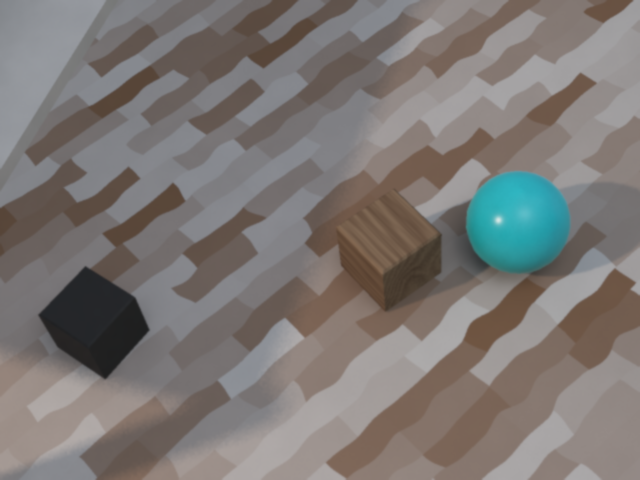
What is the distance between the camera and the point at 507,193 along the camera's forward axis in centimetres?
45.3

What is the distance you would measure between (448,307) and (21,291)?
0.204 metres

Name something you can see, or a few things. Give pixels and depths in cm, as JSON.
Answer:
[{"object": "block", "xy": [95, 322], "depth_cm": 45.1}]

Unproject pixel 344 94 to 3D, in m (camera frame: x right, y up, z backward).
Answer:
(0.013, 0.078, -0.556)

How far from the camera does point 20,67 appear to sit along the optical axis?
576 mm

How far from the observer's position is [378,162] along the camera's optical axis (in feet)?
1.731

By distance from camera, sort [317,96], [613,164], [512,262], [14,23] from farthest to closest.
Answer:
[14,23] → [317,96] → [613,164] → [512,262]

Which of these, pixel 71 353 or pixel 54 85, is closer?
pixel 71 353

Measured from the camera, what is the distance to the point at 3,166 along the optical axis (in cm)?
53.6

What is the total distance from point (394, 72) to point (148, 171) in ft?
0.465

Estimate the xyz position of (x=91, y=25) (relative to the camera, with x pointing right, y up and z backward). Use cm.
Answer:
(-12.9, 12.1, -59.1)

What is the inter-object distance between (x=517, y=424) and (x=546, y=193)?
10.0 cm

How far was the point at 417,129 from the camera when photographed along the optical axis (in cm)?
53.8

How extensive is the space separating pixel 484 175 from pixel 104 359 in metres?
0.204

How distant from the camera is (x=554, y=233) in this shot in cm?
45.2

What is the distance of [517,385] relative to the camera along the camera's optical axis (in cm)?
45.0

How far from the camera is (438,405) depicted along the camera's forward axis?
0.448m

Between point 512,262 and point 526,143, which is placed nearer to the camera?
point 512,262
